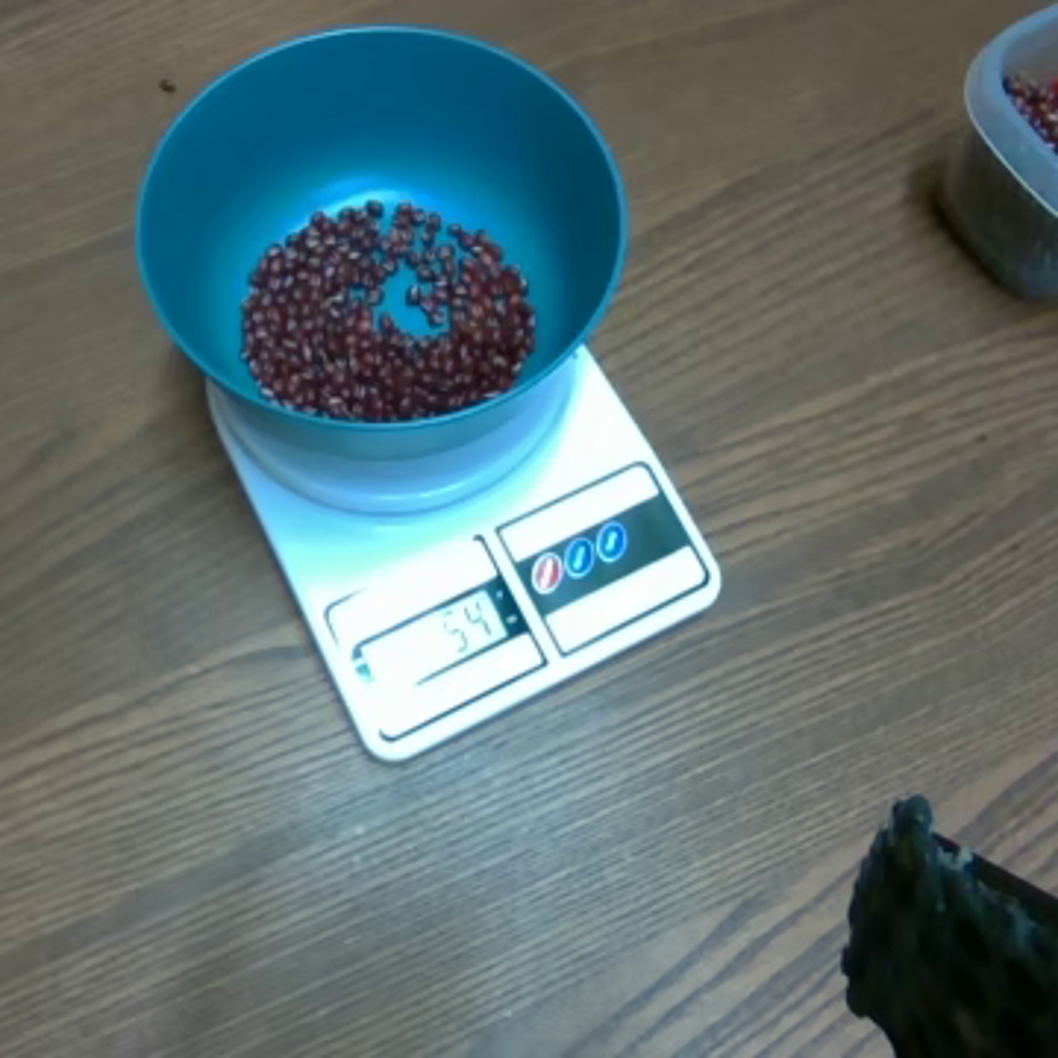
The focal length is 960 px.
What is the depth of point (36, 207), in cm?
45.3
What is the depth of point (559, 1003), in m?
0.33
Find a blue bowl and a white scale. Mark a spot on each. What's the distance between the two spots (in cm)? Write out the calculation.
Blue bowl: at (395, 116), depth ~ 37.9 cm
White scale: at (492, 559), depth ~ 36.6 cm
Gap in the image plane ~ 18.0 cm
Depth gap = 37.9 - 36.6 = 1.3 cm
Total distance = sqrt(gap in the image plane**2 + depth gap**2) = sqrt(18.0**2 + 1.3**2) = 18.0 cm
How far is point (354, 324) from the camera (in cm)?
37.5
